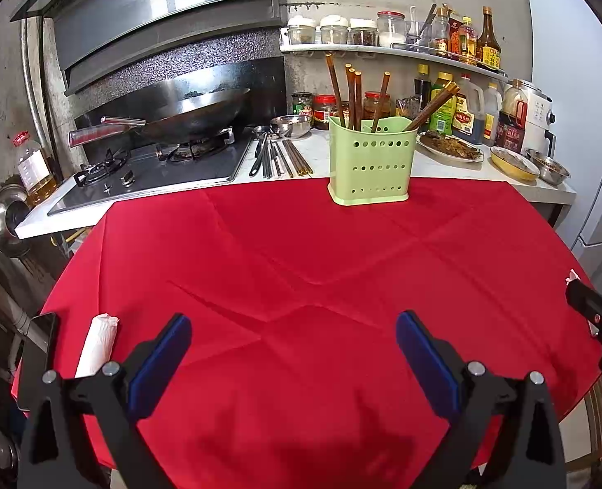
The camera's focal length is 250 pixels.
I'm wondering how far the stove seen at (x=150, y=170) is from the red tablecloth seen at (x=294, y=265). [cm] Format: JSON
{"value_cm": 56.0}
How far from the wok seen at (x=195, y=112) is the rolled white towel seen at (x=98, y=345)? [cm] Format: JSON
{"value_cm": 49.6}
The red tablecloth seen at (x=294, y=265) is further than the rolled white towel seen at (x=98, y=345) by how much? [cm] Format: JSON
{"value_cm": 12.2}
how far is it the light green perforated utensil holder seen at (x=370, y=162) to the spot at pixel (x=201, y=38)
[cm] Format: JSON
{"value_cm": 72.3}
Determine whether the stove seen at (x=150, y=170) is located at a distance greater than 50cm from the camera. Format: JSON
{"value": true}
